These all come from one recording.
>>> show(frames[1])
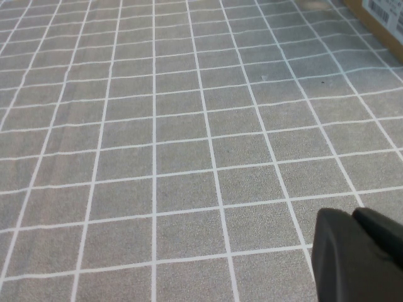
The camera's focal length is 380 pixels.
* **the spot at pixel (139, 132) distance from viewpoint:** 36.7 centimetres
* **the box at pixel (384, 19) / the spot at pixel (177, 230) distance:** 35.9 centimetres
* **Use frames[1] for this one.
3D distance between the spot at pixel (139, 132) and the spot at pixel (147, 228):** 11.5 centimetres
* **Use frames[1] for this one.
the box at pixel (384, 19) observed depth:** 44.9 centimetres
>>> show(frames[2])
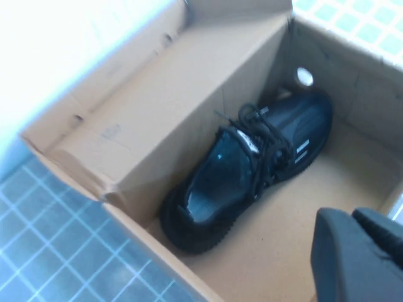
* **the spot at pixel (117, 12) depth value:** 51.0 centimetres
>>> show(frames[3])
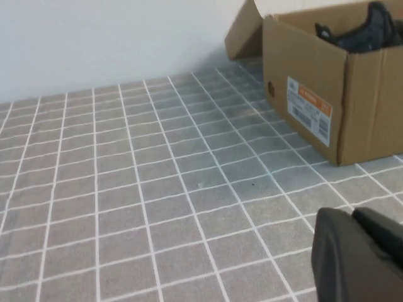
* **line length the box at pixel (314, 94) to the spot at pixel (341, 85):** 6.1 centimetres
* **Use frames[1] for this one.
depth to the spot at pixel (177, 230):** 28.0 centimetres
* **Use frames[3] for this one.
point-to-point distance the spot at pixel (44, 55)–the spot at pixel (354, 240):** 70.4 centimetres
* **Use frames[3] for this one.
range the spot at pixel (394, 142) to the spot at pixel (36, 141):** 50.1 centimetres
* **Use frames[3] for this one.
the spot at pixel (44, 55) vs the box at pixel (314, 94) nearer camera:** The box at pixel (314, 94)
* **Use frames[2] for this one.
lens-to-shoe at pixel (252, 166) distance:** 43.0 centimetres
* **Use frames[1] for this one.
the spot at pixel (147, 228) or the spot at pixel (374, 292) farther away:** The spot at pixel (147, 228)
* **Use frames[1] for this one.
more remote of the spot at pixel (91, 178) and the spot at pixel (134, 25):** The spot at pixel (134, 25)
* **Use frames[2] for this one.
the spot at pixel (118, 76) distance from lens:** 52.9 centimetres
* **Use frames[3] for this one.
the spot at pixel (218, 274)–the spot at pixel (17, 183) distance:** 30.7 centimetres
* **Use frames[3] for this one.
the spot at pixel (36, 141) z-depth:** 59.5 centimetres
